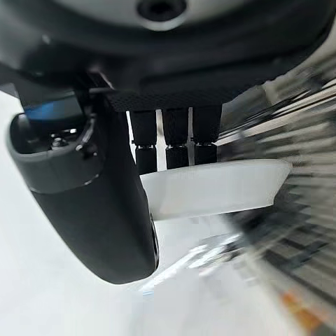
Depth to pixel (190, 209), please. Tell me briefly.
122 mm, roughly.

Quick one: pixel (183, 173) or pixel (118, 116), which is farther out from the camera? Tell me briefly.
Pixel (183, 173).

I want to know how far pixel (86, 246) is from the camera. Tell me briefly.
65 mm, roughly.

Could you work out the distance between pixel (118, 116) and pixel (45, 193)? Tell me briefly.
They're about 29 mm apart.

Pixel (87, 232) is how far from pixel (190, 209)? Tell me briefly.
It comes to 71 mm.

Is pixel (87, 232) more than 200 mm from where the picture was taken? Write 1 for yes and 0 for no.
0

distance camera pixel (168, 200)
Tell me briefly.
Maybe 121 mm.

